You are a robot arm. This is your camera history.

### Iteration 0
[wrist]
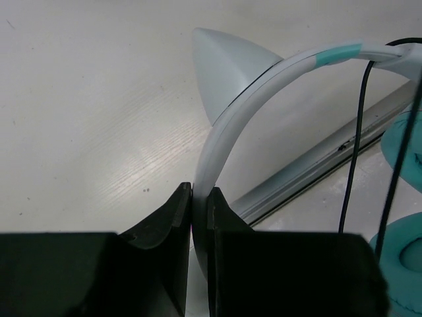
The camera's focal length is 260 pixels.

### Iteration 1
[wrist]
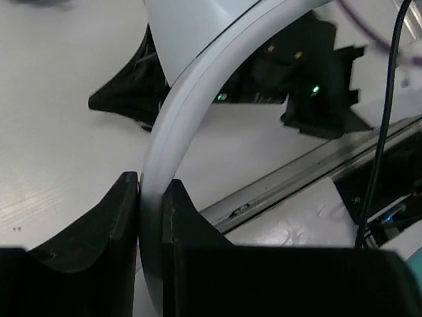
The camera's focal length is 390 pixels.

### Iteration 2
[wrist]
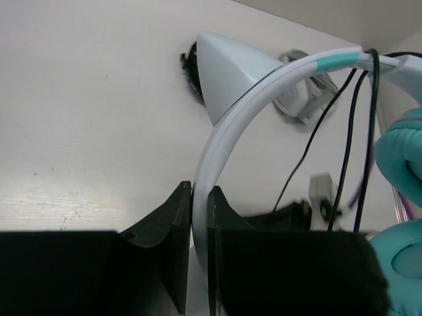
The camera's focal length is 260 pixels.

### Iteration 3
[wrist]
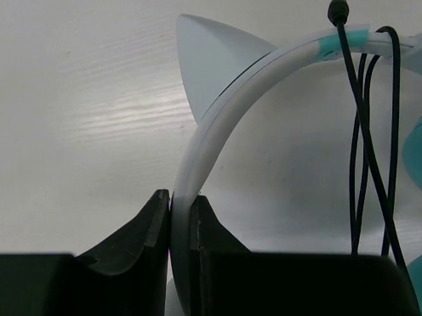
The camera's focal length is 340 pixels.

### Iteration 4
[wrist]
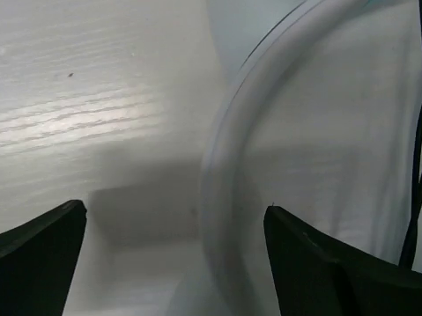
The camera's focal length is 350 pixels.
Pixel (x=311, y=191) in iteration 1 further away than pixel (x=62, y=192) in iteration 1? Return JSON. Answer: {"result": true}
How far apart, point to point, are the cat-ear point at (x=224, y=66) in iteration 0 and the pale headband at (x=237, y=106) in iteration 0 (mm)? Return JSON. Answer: {"result_mm": 21}
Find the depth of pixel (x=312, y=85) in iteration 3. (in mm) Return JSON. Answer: {"result_mm": 251}
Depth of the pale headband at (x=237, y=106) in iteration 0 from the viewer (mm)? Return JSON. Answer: {"result_mm": 127}
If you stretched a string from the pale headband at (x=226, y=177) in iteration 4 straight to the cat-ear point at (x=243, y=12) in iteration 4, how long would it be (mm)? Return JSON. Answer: {"result_mm": 72}
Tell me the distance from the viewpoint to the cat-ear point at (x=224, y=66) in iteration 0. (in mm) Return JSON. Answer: {"result_mm": 127}
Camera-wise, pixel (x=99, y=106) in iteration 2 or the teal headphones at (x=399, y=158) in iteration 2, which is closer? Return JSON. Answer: {"result": "teal headphones at (x=399, y=158) in iteration 2"}
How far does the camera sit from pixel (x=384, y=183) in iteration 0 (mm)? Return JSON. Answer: {"result_mm": 343}
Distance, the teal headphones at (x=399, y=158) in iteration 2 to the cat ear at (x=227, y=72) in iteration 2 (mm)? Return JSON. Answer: {"result_mm": 120}
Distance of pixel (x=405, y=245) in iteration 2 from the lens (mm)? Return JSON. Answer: {"result_mm": 153}
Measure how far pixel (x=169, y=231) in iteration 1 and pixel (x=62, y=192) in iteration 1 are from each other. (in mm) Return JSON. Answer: {"result_mm": 415}
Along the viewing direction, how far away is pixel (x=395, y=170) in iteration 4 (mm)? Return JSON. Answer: {"result_mm": 163}
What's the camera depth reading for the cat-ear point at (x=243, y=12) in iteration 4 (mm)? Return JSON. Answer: {"result_mm": 150}
